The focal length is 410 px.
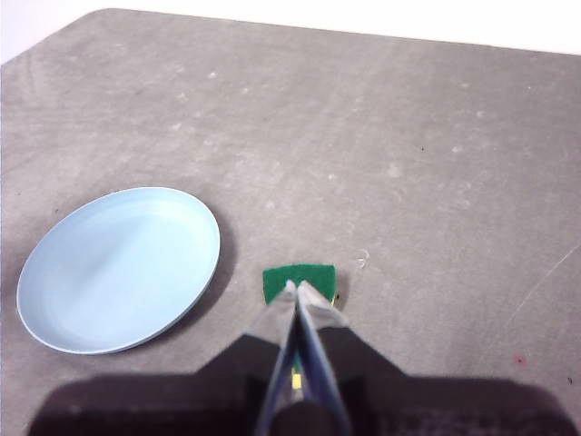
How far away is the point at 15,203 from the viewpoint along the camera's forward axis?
523 millimetres

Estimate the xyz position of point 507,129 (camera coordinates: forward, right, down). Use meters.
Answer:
(0.528, 0.268, -0.112)

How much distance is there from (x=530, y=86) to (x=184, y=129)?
1.636ft

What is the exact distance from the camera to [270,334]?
9.6 centimetres

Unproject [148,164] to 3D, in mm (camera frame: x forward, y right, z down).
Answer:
(549, -200, -69)

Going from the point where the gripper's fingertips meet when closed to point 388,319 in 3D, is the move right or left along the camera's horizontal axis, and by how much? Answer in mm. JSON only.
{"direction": "right", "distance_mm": 83}

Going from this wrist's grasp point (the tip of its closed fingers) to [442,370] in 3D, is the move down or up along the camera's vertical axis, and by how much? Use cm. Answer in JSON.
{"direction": "down", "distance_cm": 10.0}

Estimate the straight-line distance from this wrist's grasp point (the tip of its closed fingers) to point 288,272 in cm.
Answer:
23.8

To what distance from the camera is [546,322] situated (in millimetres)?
355

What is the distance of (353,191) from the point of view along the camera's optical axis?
0.482 meters

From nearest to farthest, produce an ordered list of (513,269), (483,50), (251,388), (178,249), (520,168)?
(251,388)
(513,269)
(178,249)
(520,168)
(483,50)

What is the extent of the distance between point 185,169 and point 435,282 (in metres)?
0.337

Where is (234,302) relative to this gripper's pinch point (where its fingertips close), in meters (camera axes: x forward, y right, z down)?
(0.265, -0.061, 0.057)

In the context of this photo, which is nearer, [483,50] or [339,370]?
[339,370]

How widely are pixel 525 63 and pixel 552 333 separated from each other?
0.454 m

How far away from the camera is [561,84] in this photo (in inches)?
22.95

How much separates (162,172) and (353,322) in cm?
32.2

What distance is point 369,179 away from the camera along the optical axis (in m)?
0.492

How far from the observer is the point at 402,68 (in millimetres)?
650

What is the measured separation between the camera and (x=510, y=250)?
0.407 m

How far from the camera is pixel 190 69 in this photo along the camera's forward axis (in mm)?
710

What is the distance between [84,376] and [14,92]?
1.927ft

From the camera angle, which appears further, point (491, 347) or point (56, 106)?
point (56, 106)

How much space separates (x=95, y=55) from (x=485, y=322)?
2.607 ft

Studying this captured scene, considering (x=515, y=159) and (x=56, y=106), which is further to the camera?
(x=56, y=106)

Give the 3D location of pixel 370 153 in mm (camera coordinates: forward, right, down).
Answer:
(523, 94, -82)

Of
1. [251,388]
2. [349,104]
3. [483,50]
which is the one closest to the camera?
[251,388]
